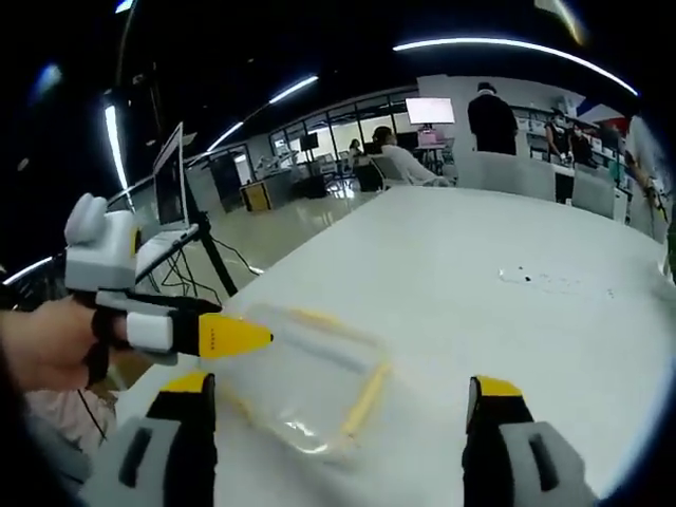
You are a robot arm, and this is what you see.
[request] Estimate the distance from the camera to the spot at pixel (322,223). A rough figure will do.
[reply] 2.9 m
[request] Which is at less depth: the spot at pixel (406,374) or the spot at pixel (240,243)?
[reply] the spot at pixel (406,374)
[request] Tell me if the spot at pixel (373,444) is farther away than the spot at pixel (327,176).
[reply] no
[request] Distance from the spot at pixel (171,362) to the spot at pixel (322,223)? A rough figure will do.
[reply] 2.9 m
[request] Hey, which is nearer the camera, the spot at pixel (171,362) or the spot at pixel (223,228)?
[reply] the spot at pixel (171,362)
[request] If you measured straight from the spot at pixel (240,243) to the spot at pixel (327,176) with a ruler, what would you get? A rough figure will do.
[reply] 2.5 m
